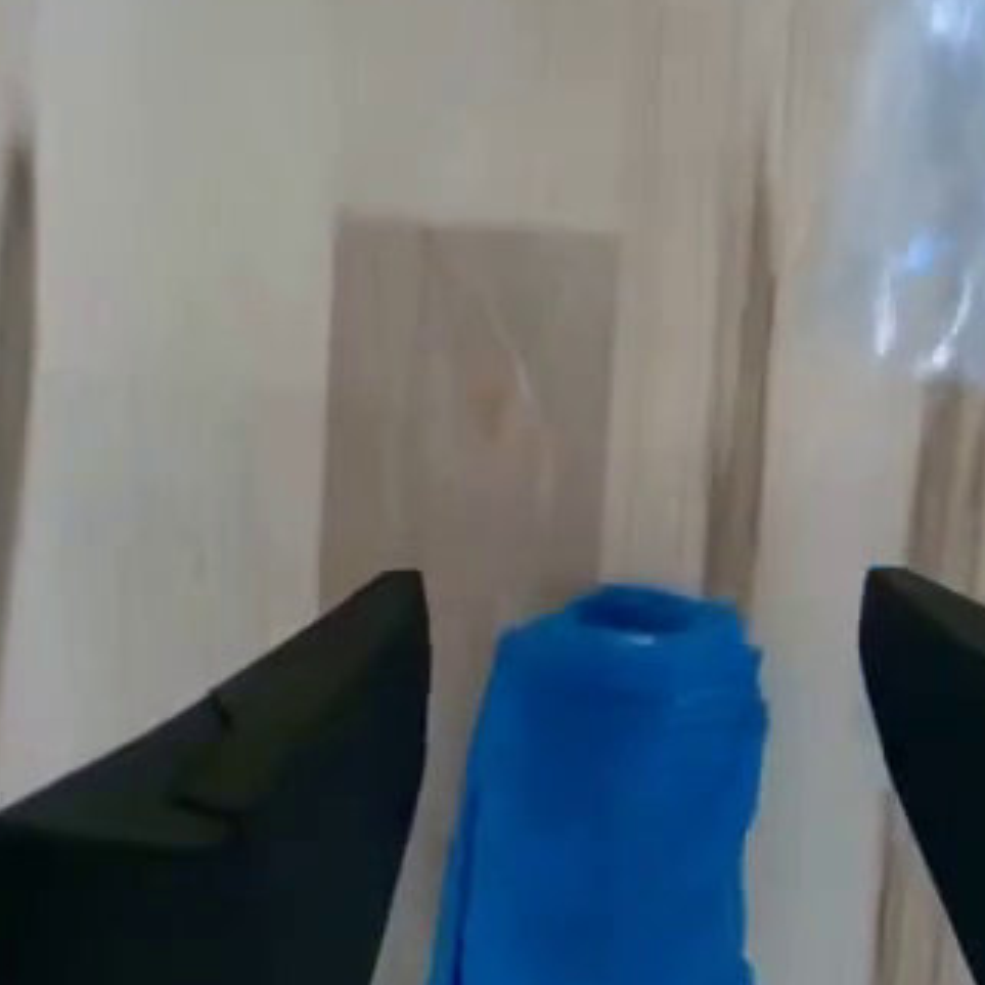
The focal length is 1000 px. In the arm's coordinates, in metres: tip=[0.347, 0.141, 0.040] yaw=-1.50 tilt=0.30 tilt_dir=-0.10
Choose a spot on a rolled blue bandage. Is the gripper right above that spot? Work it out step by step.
Rolled blue bandage: at (609, 799)
Going straight down, the gripper lands at: (612, 549)
Gap right in the picture ≈ -0.004 m
Gap up in the picture ≈ -0.029 m
Picture right, in the arm's axes = (cos(yaw), sin(yaw)) = (cos(-1.50), sin(-1.50)) = (0.071, -0.997)
Picture up, in the arm's axes = (-sin(yaw), cos(yaw)) = (0.997, 0.071)
Move = gap right · picture right + gap up · picture up = -0.004 · (0.071, -0.997) + (-0.029) · (0.997, 0.071) = (-0.029, 0.002) m
Goal = tip + move = (0.347, 0.141) + (-0.029, 0.002) = (0.318, 0.143) m
Length of the move = √((-0.029)² + 0.002²) = 0.029 m
Lined up (within 0.02 m)? 0.029 ≥ 0.02, so no
